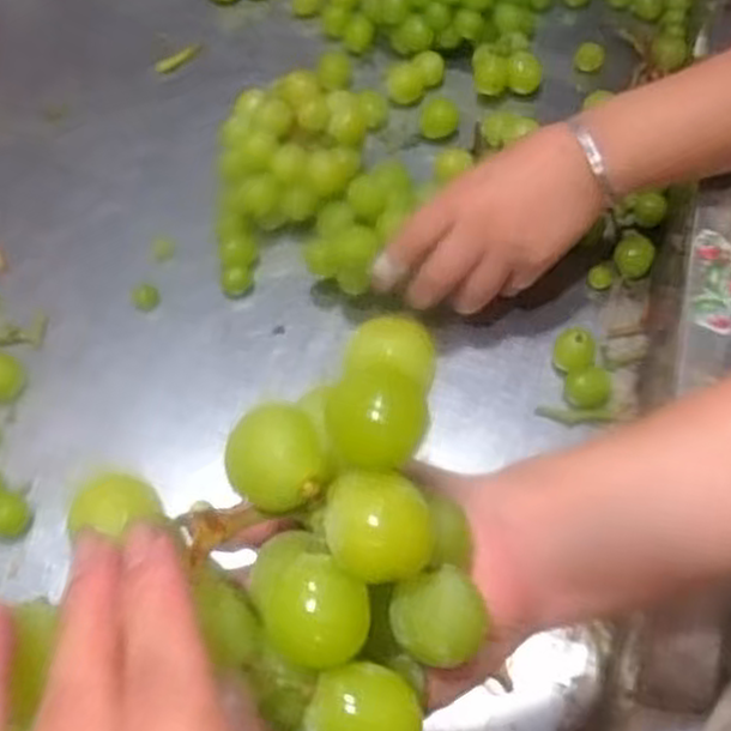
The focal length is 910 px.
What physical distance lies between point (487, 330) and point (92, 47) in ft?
1.378

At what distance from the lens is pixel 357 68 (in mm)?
700

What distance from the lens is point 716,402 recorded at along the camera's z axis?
32.7 centimetres

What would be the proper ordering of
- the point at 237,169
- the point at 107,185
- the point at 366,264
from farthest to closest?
the point at 107,185 > the point at 237,169 > the point at 366,264

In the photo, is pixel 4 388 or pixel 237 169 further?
pixel 237 169

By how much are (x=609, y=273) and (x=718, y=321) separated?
0.367ft

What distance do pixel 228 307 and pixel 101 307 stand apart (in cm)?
8.5

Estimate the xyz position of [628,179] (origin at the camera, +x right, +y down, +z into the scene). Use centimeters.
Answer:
(14.9, -10.7, 51.5)

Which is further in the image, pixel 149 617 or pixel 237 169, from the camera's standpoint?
pixel 237 169

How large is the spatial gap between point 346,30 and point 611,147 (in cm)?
28.2

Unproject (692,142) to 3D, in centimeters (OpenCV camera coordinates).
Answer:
(17.9, -12.3, 49.8)

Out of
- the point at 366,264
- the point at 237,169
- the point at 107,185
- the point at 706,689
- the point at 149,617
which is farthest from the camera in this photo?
the point at 107,185

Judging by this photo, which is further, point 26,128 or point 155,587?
point 26,128

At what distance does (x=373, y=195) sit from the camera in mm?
552

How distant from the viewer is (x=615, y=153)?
510 millimetres

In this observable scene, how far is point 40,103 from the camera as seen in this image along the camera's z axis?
0.737 metres

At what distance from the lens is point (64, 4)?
2.454ft

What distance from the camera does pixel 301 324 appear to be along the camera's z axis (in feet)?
1.945

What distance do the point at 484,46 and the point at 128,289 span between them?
32.2 centimetres

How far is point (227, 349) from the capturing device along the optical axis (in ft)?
1.925

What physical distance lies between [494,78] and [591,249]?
0.153 meters

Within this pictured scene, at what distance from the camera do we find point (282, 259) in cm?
62.3

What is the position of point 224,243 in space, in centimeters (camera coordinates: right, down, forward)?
(-9.7, -8.4, 61.9)
